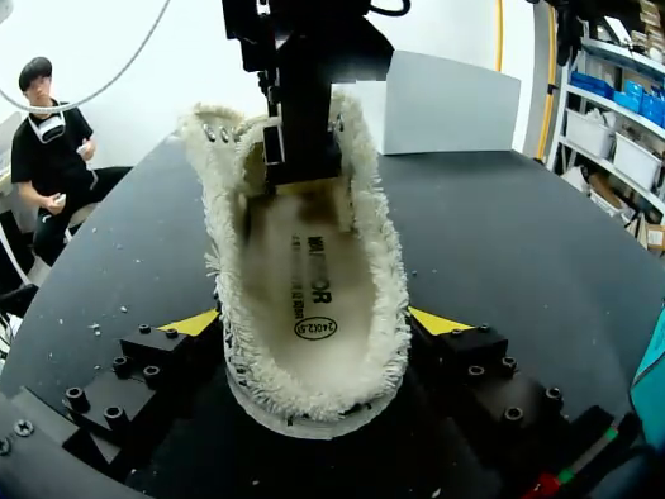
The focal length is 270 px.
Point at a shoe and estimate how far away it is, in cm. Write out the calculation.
Position in the image: (345, 348)
Endpoints: (215, 281), (399, 245)
Size in pixels = √((399 - 215)² + (281 - 245)²) = 187 px
True size ≈ 7.0 cm
Depth = focal length × true size / size in pixels = 270 × 7.0 / 187 = 10.1 cm
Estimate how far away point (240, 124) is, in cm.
15.1
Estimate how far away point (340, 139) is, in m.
0.113
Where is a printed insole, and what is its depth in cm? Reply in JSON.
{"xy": [328, 285], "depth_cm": 11.9}
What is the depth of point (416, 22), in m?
1.226
